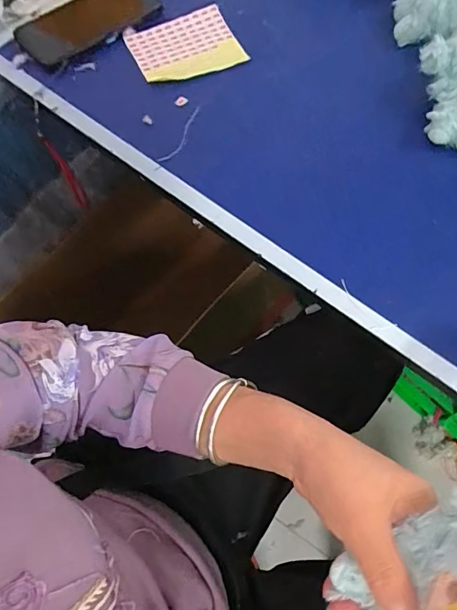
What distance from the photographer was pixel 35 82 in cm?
55.8

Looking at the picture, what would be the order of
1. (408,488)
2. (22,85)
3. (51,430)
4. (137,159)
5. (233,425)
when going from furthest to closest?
(22,85)
(137,159)
(51,430)
(233,425)
(408,488)

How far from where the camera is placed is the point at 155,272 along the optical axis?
107.7cm

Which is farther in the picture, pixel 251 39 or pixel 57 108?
pixel 251 39

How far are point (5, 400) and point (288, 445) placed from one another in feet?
0.596

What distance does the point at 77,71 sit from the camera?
560 millimetres

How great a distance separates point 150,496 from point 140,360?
6.31 inches

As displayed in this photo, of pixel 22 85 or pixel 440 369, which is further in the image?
pixel 22 85

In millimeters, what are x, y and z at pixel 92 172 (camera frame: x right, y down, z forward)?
(-199, -193, 733)

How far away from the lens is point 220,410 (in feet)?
1.041

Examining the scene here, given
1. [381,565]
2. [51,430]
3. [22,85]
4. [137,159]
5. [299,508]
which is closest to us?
[381,565]

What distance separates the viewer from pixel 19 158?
644 millimetres

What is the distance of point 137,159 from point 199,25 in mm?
207

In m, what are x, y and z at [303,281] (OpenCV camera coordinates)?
(0.074, -0.019, 0.414)

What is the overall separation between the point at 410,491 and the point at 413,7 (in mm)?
545

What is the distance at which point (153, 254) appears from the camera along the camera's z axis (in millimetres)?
1035

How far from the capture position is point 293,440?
10.83 inches

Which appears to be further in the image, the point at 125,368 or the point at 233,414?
the point at 125,368

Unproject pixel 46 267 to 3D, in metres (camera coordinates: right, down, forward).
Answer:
(-0.376, -0.068, 1.015)

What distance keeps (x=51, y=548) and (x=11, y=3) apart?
0.675 meters

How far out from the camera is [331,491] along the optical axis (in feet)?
0.798

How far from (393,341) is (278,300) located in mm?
321

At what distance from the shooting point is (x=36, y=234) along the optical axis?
2.314ft
